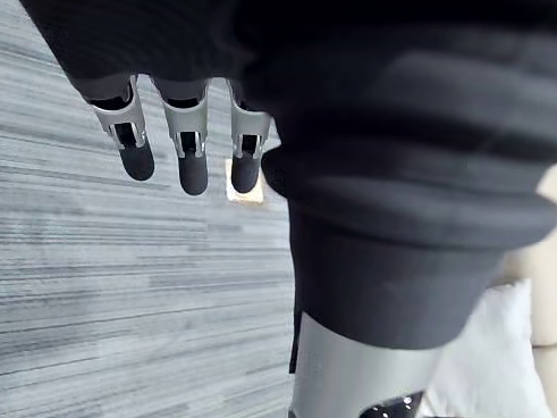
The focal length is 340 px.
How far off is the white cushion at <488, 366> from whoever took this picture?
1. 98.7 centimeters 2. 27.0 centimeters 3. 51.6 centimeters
1.
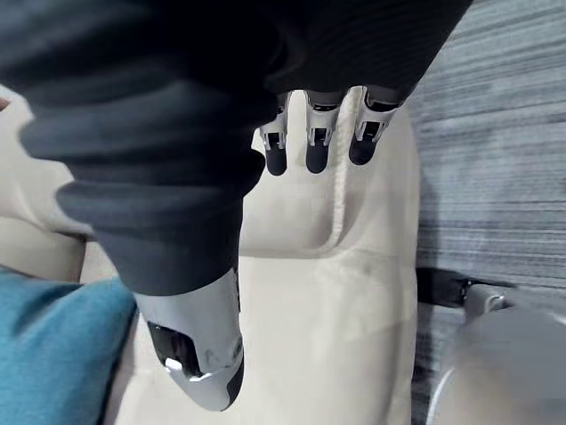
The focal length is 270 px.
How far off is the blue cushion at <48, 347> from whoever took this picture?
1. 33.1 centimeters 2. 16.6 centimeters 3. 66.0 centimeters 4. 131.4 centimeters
1.
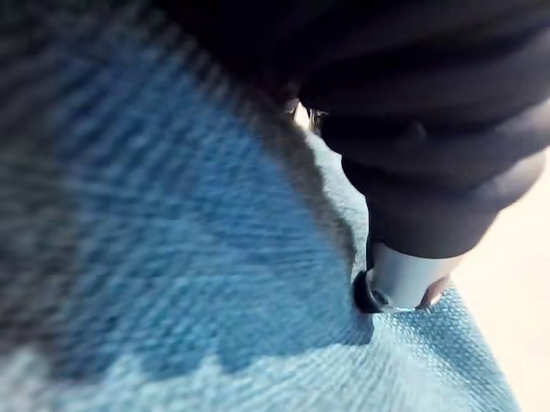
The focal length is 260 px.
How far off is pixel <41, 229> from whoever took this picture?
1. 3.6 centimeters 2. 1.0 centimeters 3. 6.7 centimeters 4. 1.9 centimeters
3.
